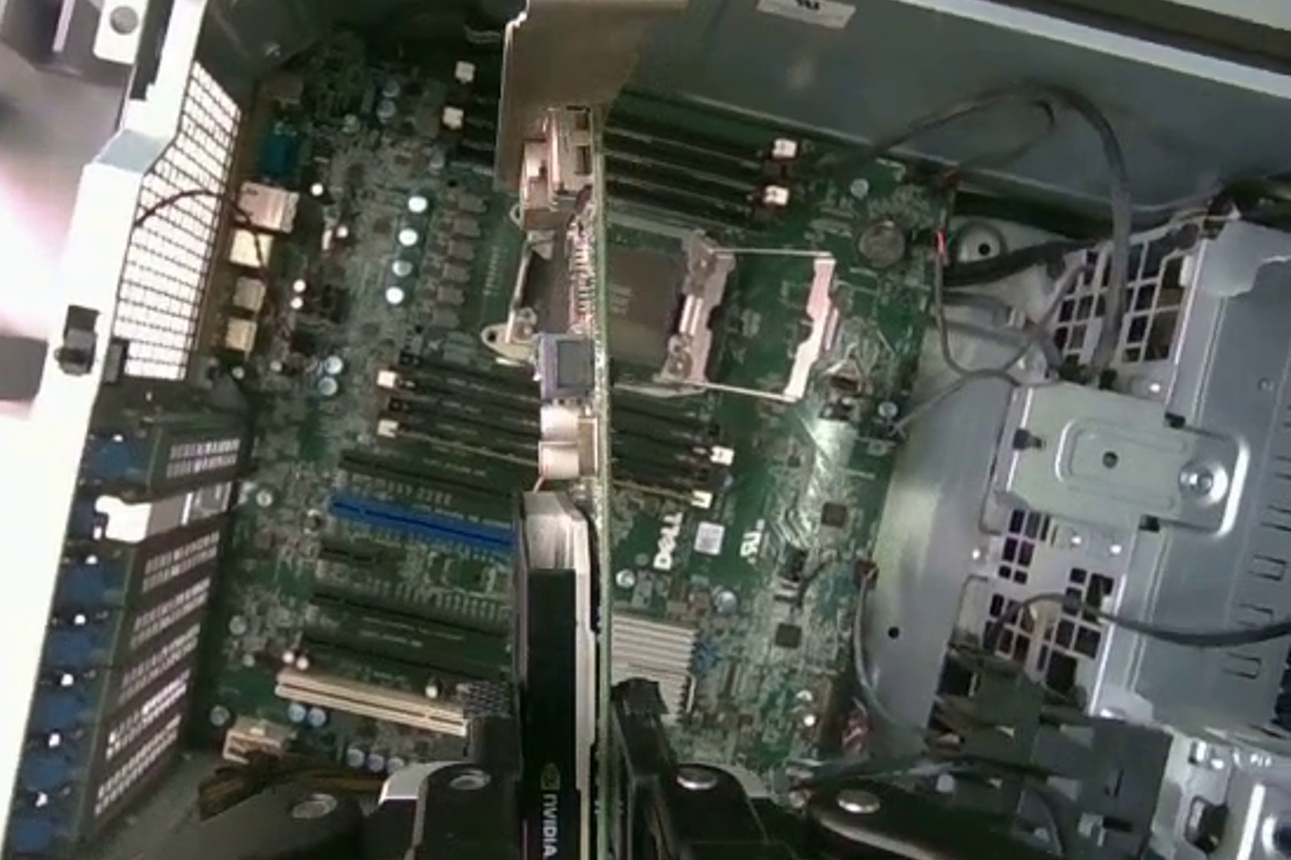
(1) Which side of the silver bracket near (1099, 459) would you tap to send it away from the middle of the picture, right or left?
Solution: left
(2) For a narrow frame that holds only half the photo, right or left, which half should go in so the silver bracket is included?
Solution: right
